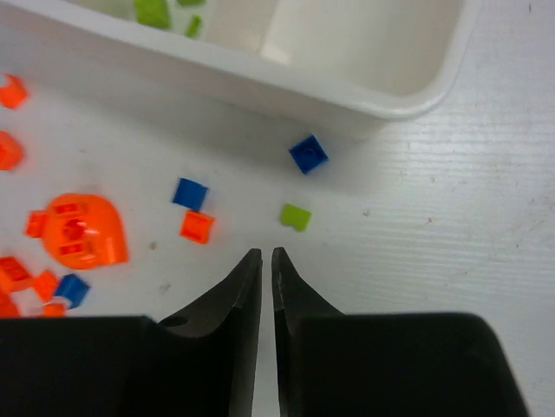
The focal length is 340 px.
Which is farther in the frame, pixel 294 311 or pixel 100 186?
pixel 100 186

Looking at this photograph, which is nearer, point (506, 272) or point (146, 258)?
point (506, 272)

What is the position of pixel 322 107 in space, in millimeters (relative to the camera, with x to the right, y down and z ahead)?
(17, -41, 136)

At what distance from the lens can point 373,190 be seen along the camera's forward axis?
0.186 meters

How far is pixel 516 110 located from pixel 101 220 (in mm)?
238

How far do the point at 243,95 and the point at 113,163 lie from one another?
0.103 meters

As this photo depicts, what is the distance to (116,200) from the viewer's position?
217mm

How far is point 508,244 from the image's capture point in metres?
0.173

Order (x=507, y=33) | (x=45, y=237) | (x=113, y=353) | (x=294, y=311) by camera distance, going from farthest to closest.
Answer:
1. (x=45, y=237)
2. (x=507, y=33)
3. (x=294, y=311)
4. (x=113, y=353)

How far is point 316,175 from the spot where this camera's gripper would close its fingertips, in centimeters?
6.4

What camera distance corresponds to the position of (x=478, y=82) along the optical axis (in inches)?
6.90

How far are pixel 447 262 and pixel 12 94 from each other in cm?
28.9

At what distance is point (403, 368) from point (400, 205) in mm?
163

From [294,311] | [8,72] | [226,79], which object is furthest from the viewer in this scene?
[8,72]

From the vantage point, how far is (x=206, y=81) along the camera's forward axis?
0.505ft

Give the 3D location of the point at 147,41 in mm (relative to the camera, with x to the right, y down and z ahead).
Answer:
(-42, -54, 108)

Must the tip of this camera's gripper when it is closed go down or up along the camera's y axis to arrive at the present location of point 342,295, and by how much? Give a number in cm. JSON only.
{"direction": "down", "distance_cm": 2.8}

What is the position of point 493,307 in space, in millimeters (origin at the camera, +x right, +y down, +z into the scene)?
(111, 50, 175)

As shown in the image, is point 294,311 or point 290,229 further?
point 290,229

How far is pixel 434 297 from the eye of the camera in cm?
18.1

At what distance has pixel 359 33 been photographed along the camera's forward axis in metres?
0.182

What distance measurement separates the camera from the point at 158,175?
0.211 m

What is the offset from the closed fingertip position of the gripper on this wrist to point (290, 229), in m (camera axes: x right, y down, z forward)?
(0.012, -0.009, 0.046)

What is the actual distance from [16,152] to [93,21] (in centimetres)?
15.9

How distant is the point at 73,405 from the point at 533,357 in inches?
8.36

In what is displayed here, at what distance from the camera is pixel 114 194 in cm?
21.7

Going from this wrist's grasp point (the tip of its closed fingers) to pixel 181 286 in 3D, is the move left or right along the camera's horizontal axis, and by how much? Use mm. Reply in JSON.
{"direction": "left", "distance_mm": 54}
